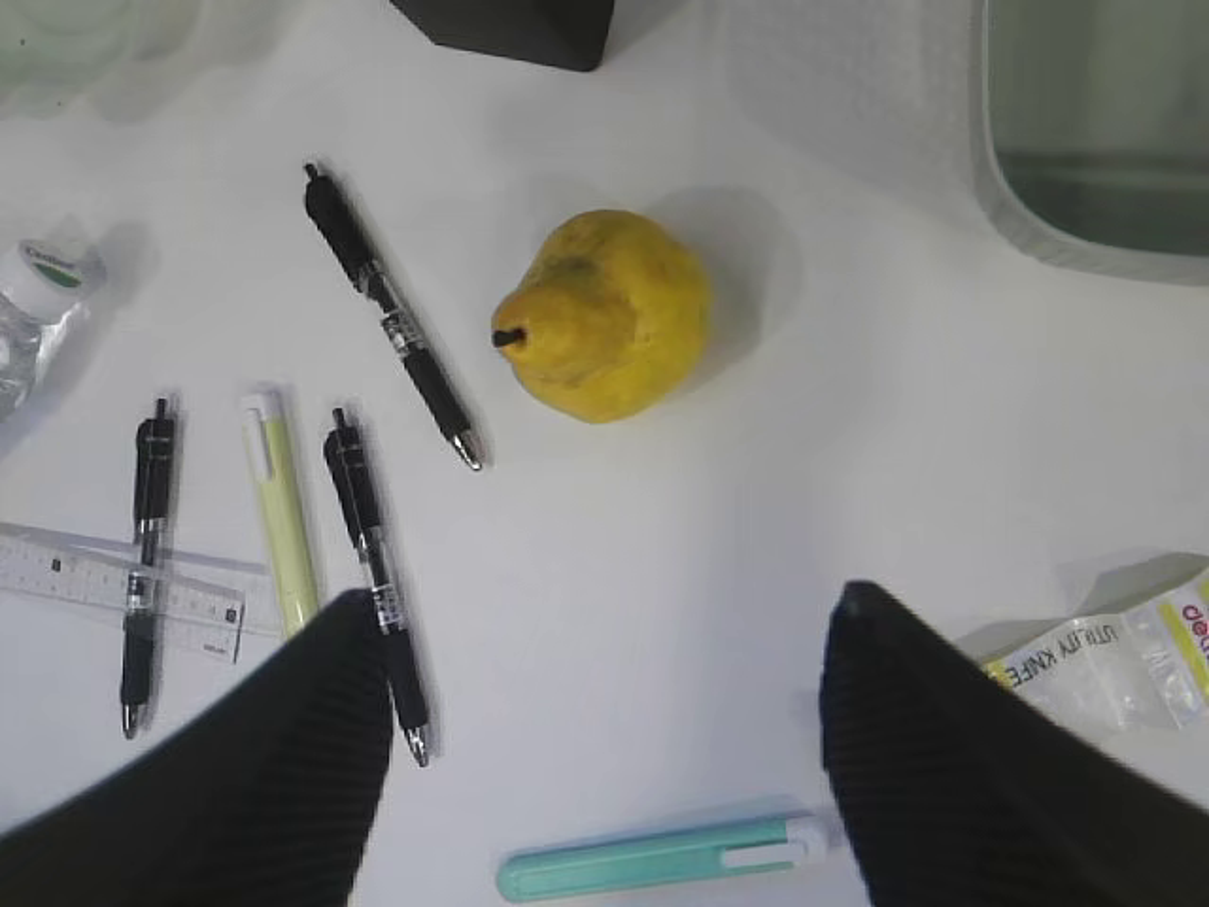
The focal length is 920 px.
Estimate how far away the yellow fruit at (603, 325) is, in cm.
31.3
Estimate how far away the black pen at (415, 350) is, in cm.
38.9
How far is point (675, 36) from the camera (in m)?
0.357
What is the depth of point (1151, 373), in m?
0.310
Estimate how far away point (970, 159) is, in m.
0.328
